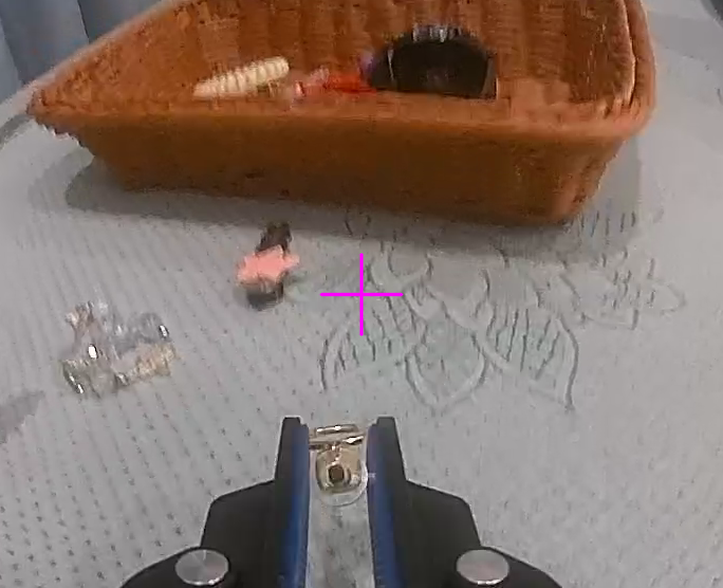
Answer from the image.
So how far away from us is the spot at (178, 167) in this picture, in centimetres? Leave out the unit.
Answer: 29.9
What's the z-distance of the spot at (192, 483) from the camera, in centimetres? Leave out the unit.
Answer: 18.6
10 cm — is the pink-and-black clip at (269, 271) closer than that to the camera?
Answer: no
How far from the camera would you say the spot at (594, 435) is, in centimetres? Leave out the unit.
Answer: 18.3
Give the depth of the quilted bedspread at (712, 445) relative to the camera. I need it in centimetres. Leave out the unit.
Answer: 17.4
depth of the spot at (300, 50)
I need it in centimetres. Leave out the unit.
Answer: 40.3
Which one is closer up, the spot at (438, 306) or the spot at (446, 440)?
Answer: spot at (446, 440)
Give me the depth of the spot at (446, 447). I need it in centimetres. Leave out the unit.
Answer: 18.6
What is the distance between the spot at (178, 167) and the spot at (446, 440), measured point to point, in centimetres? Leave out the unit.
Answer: 18.9
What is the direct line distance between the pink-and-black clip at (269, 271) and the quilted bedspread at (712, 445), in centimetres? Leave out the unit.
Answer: 16.6
